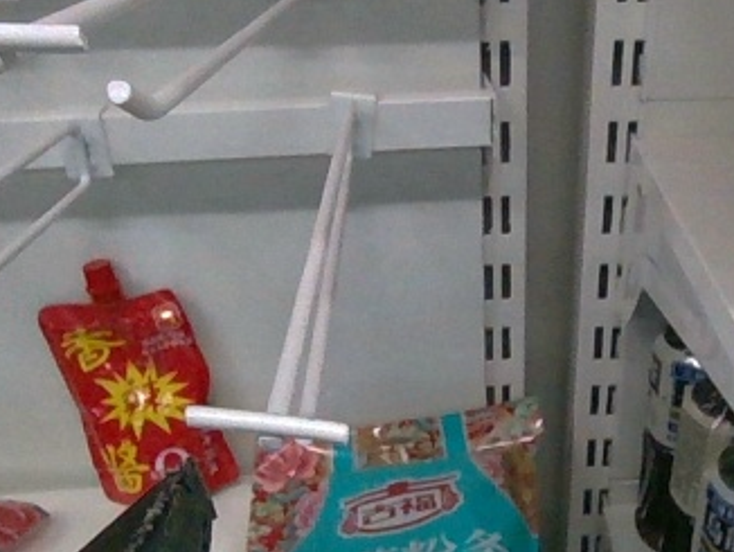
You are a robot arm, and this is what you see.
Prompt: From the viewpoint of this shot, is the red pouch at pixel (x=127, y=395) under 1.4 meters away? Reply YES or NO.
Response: YES

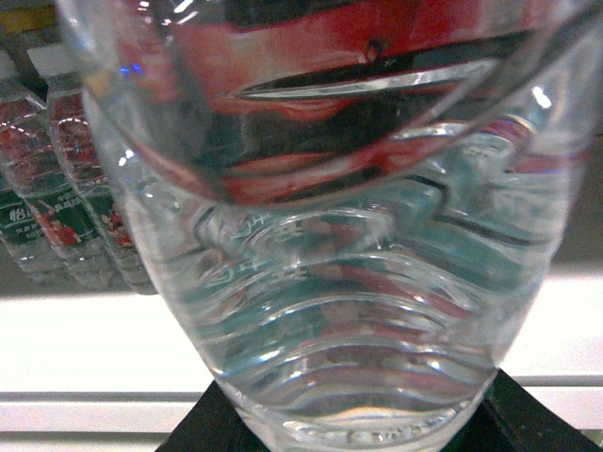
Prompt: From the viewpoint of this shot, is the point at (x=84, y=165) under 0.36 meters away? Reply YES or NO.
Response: YES

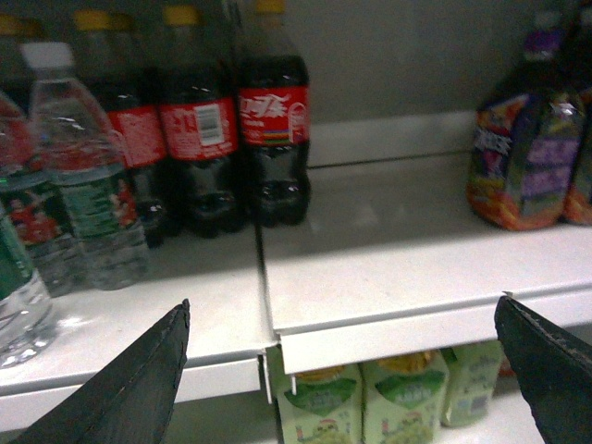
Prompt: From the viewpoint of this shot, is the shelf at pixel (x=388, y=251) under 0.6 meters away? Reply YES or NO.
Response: YES

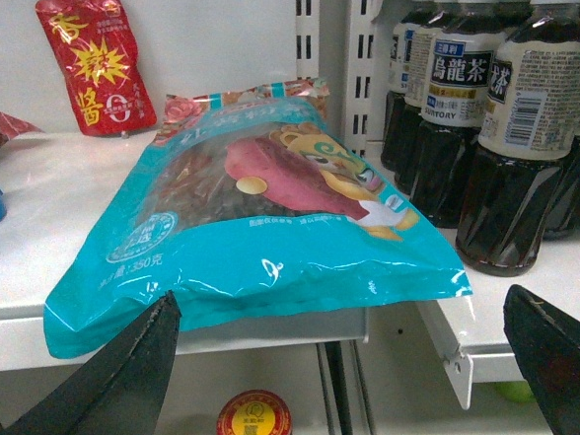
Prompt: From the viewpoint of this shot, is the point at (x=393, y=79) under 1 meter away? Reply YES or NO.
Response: YES

